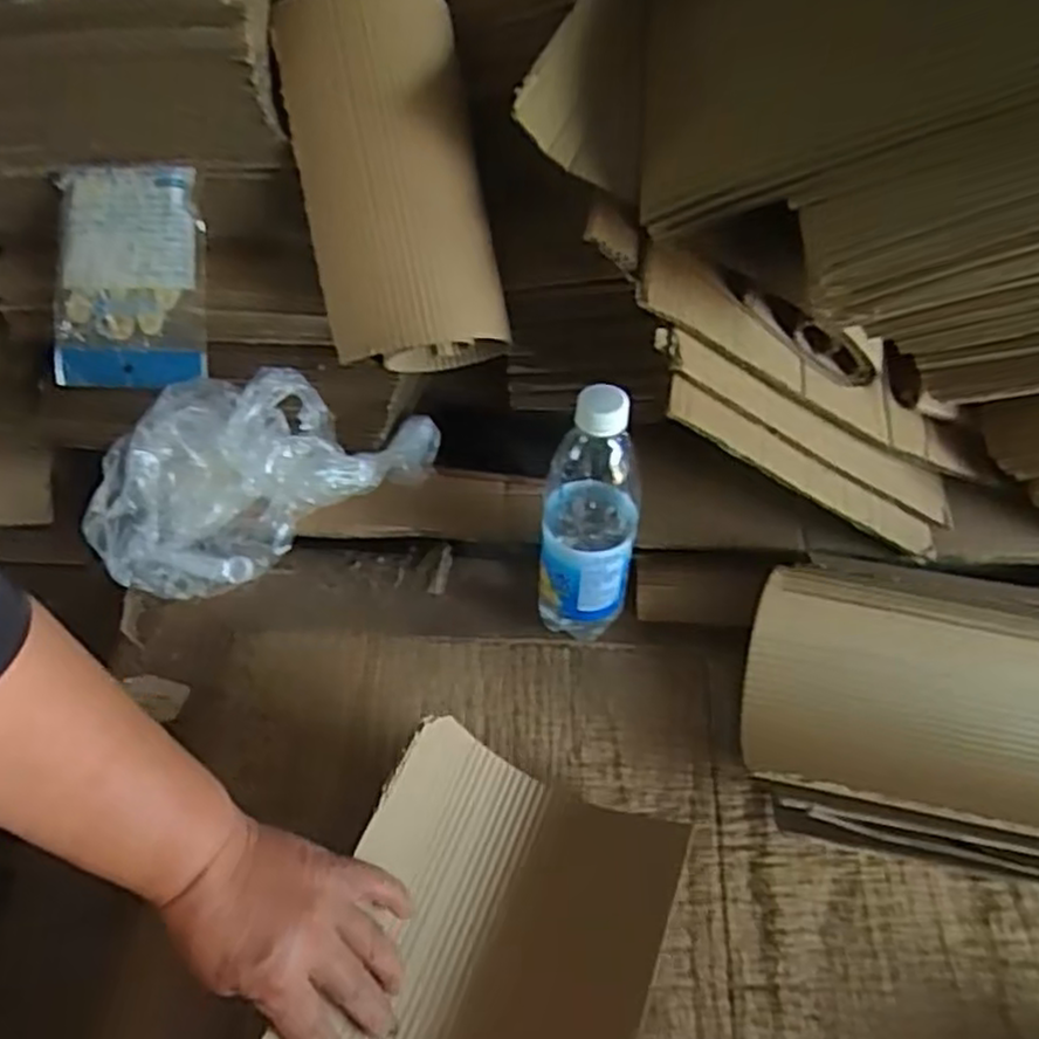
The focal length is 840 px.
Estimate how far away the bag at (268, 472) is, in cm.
68.0
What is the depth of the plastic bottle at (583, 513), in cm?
60.2
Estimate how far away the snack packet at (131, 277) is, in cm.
69.7
